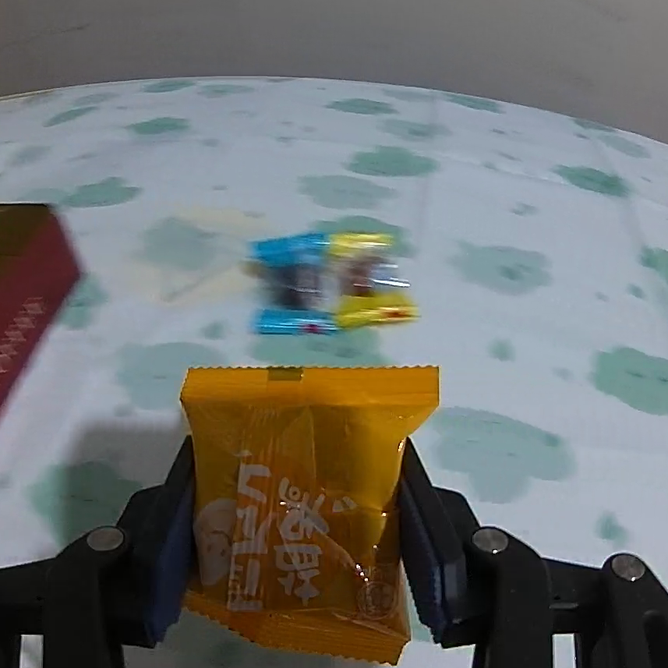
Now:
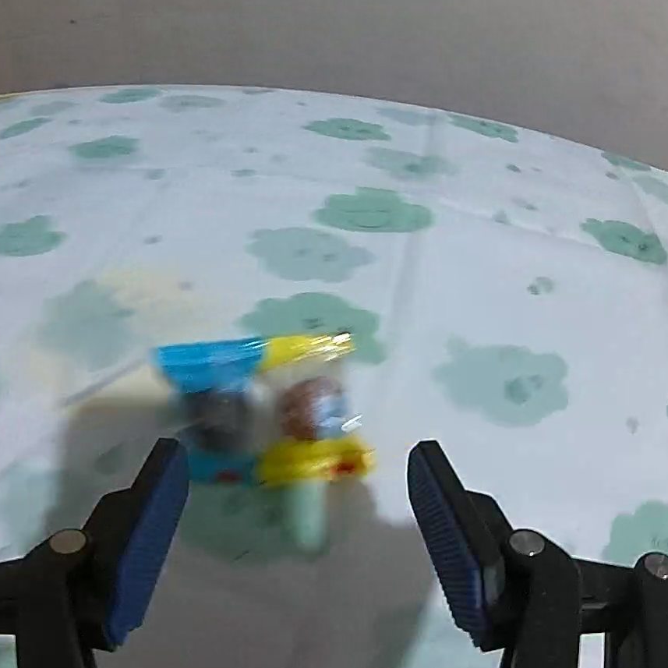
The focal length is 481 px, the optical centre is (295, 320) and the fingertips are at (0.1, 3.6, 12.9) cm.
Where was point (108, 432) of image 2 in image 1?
[210, 313]
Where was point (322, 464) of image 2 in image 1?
[378, 309]
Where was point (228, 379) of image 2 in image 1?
[306, 259]
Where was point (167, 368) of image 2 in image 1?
[258, 256]
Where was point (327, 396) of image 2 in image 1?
[380, 265]
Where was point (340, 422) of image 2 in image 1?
[391, 282]
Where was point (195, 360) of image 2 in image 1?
[279, 250]
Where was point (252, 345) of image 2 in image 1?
[320, 239]
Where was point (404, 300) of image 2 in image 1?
[423, 218]
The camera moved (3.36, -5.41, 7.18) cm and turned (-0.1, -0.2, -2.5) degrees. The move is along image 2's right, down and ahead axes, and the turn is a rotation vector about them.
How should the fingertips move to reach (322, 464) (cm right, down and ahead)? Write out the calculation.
Match in image 1: (378, 309)
Lens distortion: small
With the camera's turn undone = (378, 309) rotated by (0.1, 0.2, 2.5) degrees = (380, 312)
Disparity in y = 312 - 464 = -152 px
Pixels from centre = 312 - 320 = -8 px
Depth = (focal length * move down - pixels from centre * move ahead) / disparity = (481 * (-5.41) - (-8) * 7.18) / (-152) = (-2602.21 - (-57.44)) / (-152) = -2544.77 / (-152) = 16.7 cm
Right of the camera ≈ 1.0 cm
Down from the camera ≈ 5.2 cm
From the fingertips = (right, down, depth) - fingertips = (1.0, 5.2, 16.7) - (0.1, 3.6, 12.9) = (0.9, 1.6, 3.8) cm
Between the fingers? no
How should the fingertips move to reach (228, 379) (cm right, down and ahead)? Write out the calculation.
Match in image 1: (306, 259)
Lens distortion: small
With the camera's turn undone = (306, 259) rotated by (0.1, 0.2, 2.5) degrees = (310, 259)
Disparity in y = 259 - 379 = -120 px
Pixels from centre = 259 - 320 = -61 px
Depth = (focal length * move down - pixels from centre * move ahead) / disparity = (481 * (-5.41) - (-61) * 7.18) / (-120) = (-2602.21 - (-437.98)) / (-120) = -2164.23 / (-120) = 18.0 cm
Right of the camera = (x - centre x) * depth / focal length = (228 - 295) * 18.0 / 481 = -2.5 cm
Down from the camera = (y - centre y) * depth / focal length = (379 - 320) * 18.0 / 481 = 2.2 cm
From the fingertips = (right, down, depth) - fingertips = (-2.5, 2.2, 18.0) - (0.1, 3.6, 12.9) = (-2.6, -1.4, 5.1) cm
Between the fingers? no
